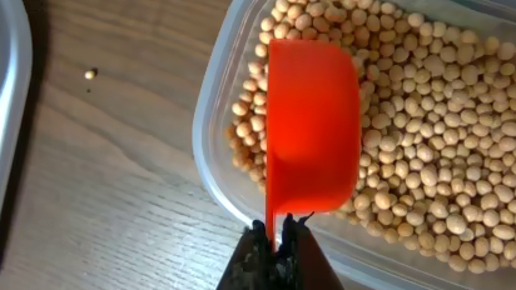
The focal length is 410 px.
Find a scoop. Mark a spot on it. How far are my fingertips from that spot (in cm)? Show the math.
Where the fingertips would meet: at (264, 264), depth ≈ 9.5 cm
Scoop: at (312, 85), depth ≈ 11.7 cm
Forward = object depth − fingertip depth = 11.7 − 9.5 = 2.2 cm
Right of the fingertips ≈ 1.4 cm
Down from the fingertips ≈ -4.3 cm
Straight-line distance = √(forward² + right² + down²) = √(2.2² + 1.4² + (-4.3)²) = 5.0 cm
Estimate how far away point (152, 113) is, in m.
0.246
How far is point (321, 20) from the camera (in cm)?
16.5
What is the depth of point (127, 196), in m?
0.253
